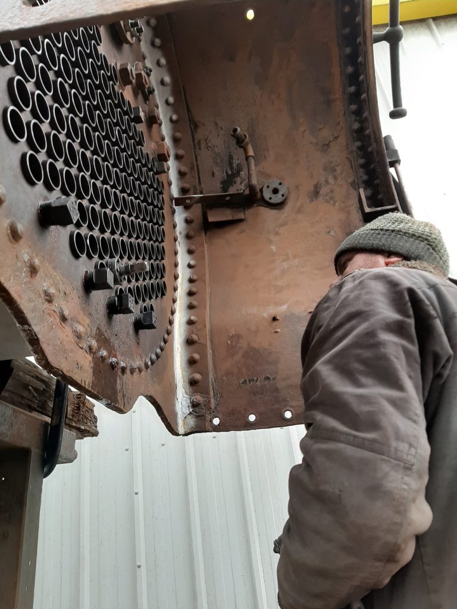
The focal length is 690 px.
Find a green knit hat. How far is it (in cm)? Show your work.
Position in the image: (400, 240)
Endpoints: (350, 234), (445, 247)
Size in the image = √((445 − 350)² + (247 − 234)²) = 96 px
Actual size ≈ 24.6 cm
Distance from the camera = focal length × actual size / size in the image = 690 × 24.6 / 96 = 176.8 cm
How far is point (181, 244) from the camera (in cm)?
246.6
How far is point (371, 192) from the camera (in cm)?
238.7
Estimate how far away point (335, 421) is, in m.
1.40
